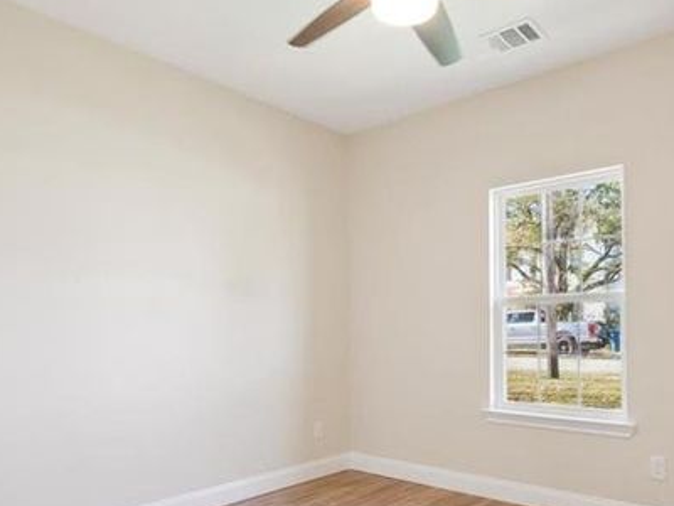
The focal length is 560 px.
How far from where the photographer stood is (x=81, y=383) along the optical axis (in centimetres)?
310

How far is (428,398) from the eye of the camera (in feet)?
12.9

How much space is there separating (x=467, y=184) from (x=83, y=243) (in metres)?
2.41

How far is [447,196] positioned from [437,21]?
1.76 m

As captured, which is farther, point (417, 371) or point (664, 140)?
point (417, 371)

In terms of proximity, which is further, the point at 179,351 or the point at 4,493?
the point at 179,351

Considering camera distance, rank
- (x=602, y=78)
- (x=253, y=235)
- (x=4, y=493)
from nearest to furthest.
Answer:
1. (x=4, y=493)
2. (x=602, y=78)
3. (x=253, y=235)

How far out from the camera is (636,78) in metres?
3.12

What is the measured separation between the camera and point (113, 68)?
11.3ft

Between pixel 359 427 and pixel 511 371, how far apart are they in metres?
1.40

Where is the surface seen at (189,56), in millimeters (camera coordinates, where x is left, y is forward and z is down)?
(823, 3575, -1116)

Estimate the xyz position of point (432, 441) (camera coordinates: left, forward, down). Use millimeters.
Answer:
(-718, 3875, 1383)

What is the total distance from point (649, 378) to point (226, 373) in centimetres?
260

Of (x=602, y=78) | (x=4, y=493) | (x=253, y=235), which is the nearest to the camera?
(x=4, y=493)

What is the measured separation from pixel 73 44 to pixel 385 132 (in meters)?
2.16

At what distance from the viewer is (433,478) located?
12.5ft

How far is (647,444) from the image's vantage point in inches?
111

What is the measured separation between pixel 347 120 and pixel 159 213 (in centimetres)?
169

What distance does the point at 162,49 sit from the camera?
351 centimetres

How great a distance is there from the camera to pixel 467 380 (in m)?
3.74

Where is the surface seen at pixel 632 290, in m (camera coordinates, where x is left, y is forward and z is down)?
(-1.70, 3.00, 0.23)

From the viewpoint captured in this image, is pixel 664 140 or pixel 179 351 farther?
pixel 179 351

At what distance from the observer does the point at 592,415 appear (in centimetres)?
312
